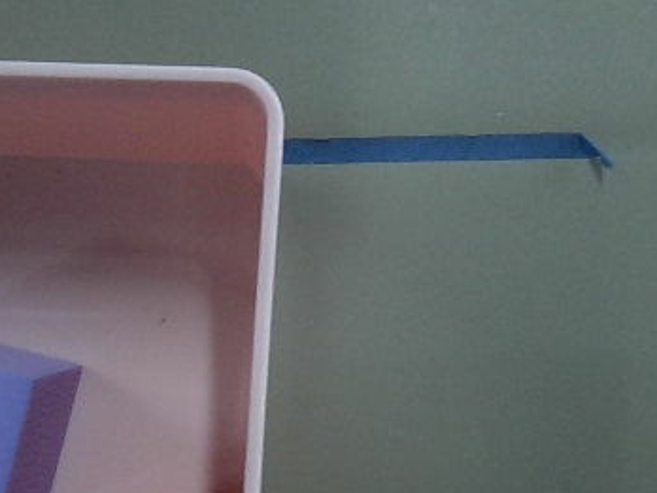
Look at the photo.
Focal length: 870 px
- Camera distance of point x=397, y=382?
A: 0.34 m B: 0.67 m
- A
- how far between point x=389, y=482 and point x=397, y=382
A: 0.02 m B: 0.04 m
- B
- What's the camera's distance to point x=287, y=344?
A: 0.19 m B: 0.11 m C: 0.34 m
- C
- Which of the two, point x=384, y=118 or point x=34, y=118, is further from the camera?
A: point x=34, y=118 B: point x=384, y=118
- B
